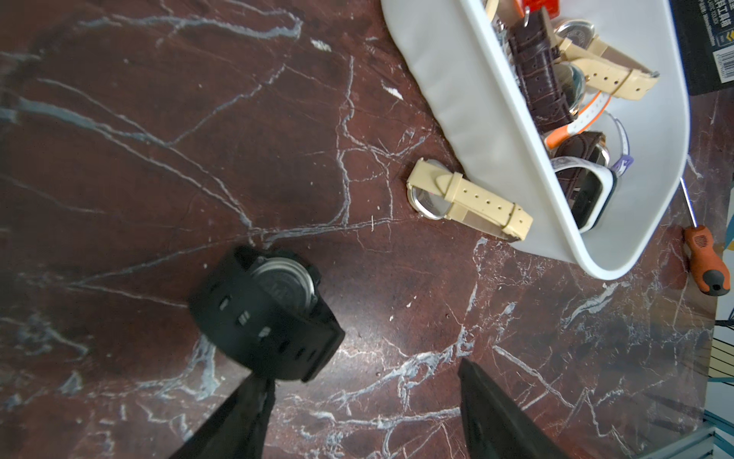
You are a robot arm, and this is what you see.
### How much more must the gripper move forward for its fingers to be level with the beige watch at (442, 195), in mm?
84 millimetres more.

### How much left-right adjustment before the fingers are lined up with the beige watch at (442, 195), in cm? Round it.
Probably 5 centimetres to the right.

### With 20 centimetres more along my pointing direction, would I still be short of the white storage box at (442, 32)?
No

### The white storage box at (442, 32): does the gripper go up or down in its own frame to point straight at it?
Move the gripper up.

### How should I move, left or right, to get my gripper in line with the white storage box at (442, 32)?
Right, that's it.

